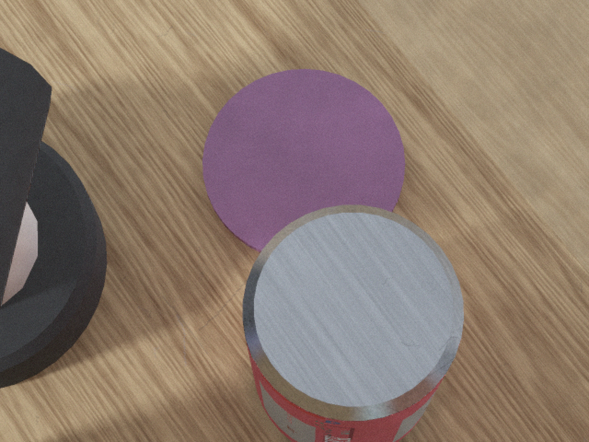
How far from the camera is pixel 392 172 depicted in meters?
0.547

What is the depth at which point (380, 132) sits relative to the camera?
1.811 ft

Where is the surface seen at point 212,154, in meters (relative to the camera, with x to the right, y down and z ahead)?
(-0.036, -0.029, 0.550)

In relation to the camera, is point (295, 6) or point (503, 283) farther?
point (295, 6)

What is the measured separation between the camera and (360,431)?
1.430 ft

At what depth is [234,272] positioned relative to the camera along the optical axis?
0.538 meters

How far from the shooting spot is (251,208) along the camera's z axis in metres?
0.542

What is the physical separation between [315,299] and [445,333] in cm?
4.4

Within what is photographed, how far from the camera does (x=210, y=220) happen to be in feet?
1.788

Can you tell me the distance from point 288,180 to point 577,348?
5.52 inches

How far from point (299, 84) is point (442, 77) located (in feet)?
3.212

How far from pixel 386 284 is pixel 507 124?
43.54 inches

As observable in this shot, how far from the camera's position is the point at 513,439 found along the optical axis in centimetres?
51.6

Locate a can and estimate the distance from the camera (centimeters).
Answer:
(351, 325), 41.8 centimeters

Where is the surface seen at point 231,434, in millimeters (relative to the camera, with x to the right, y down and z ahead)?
(-26, 87, 518)

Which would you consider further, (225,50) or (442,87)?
(442,87)

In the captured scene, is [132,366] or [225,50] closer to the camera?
[132,366]

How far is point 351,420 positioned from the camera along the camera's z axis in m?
0.413
